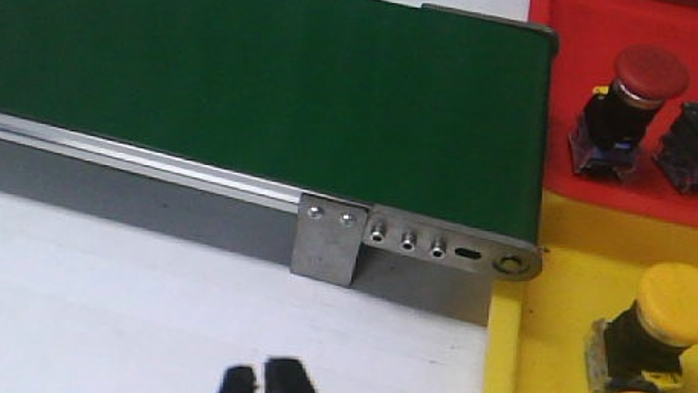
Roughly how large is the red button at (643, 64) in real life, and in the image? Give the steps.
Actual size ≈ 3.7 cm
Endpoints: (626, 47), (674, 96)
Size in the image = √((674 − 626)² + (96 − 47)²) = 69 px
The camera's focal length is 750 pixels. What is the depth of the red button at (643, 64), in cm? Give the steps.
Distance from the camera = focal length × actual size / size in the image = 750 × 3.7 / 69 = 40.2 cm
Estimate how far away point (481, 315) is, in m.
0.40
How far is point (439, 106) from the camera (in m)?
0.39
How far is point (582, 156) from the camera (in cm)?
44.8
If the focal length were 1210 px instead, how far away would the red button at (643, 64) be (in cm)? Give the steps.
Distance from the camera = focal length × actual size / size in the image = 1210 × 3.7 / 69 = 64.9 cm
